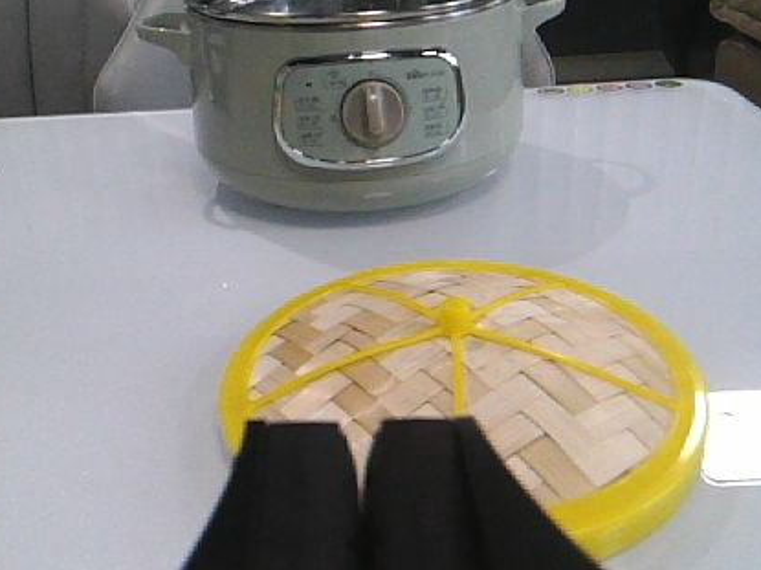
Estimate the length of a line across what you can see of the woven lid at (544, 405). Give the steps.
Actual size ≈ 21.3 cm
Endpoints: (264, 322), (698, 451)
Size in the image = √((698 - 264)² + (451 - 322)²) = 453 px
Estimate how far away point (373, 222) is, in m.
0.616
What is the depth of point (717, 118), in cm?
77.8
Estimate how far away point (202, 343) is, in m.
0.487
